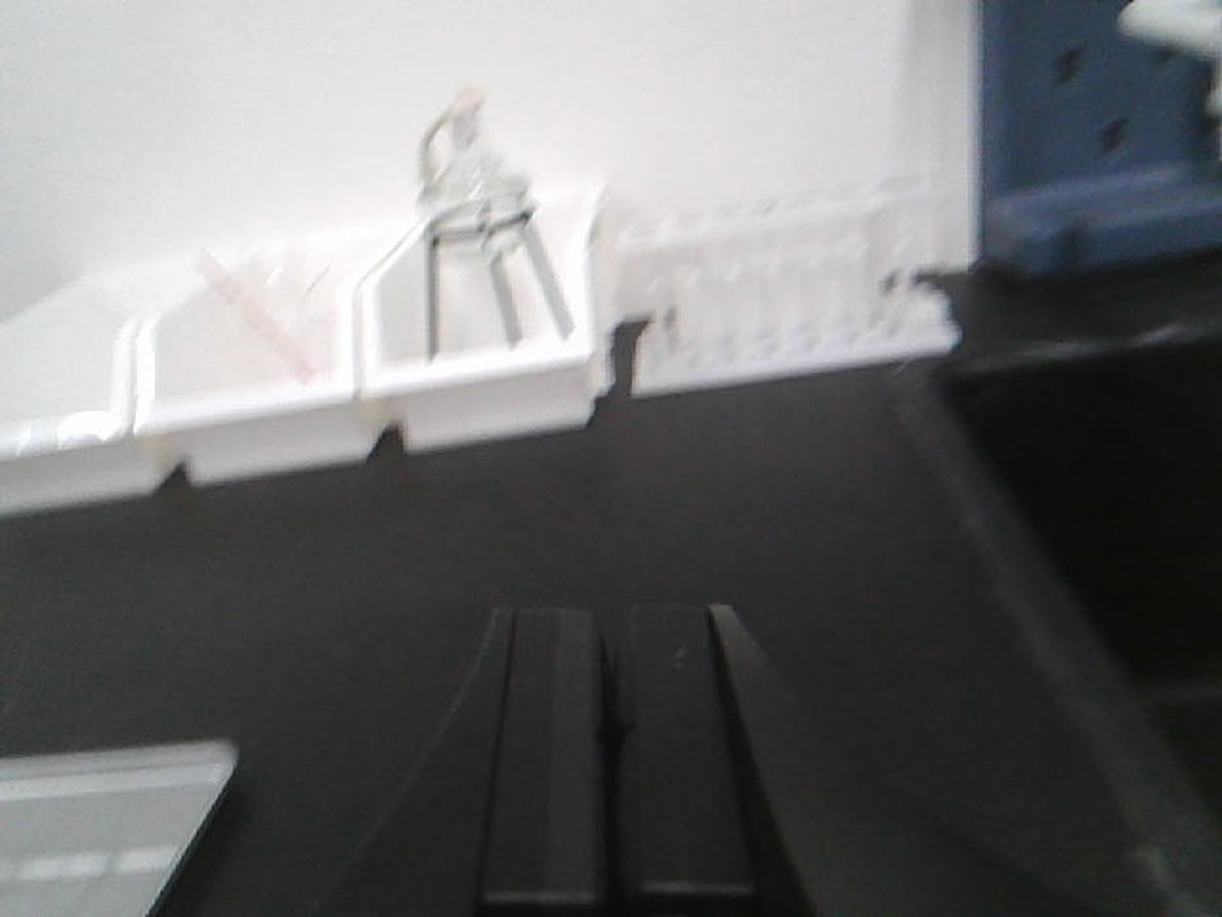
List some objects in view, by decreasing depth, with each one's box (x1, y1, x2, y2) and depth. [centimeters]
- white plastic bin: [0, 279, 174, 514], 76.9 cm
- white plastic bin: [136, 222, 411, 483], 74.6 cm
- white dish rack: [621, 181, 959, 395], 65.4 cm
- white plastic bin: [359, 189, 609, 451], 62.0 cm
- black sink: [947, 342, 1222, 814], 61.9 cm

